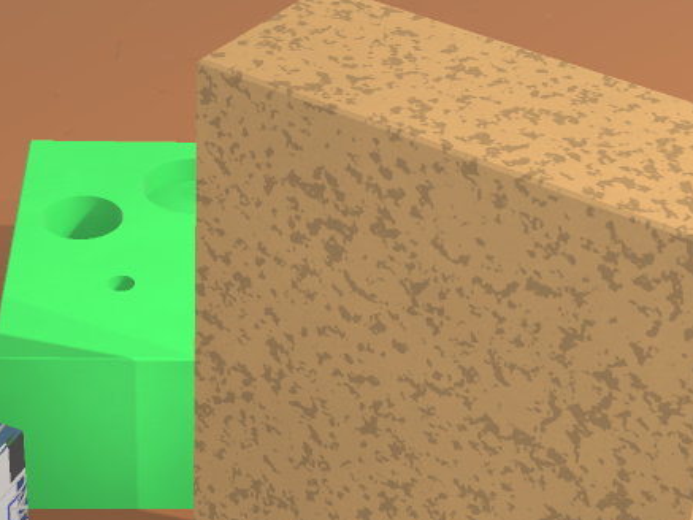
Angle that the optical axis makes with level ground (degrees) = 34
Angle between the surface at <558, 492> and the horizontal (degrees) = 90
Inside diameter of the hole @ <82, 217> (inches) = 0.9
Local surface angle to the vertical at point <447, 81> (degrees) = 90
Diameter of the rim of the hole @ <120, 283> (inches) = 0.3
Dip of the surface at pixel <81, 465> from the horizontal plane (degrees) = 90
